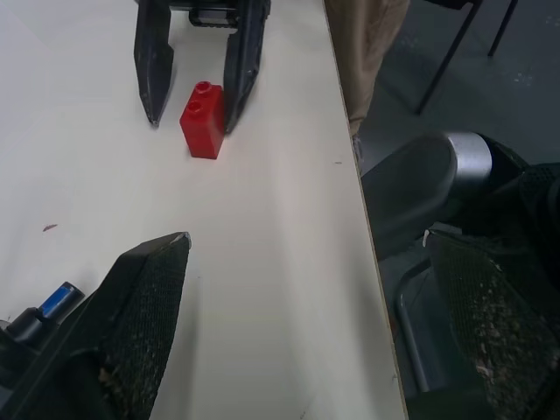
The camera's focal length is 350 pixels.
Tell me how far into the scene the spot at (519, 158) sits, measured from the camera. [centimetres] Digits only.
32.0

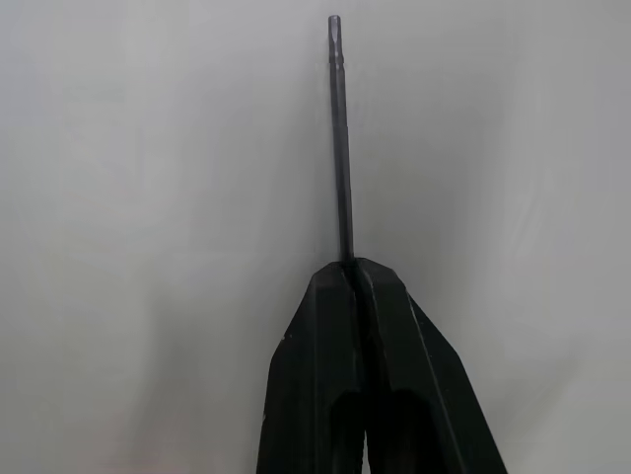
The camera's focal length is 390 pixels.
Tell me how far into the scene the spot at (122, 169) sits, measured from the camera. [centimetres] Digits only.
9.5

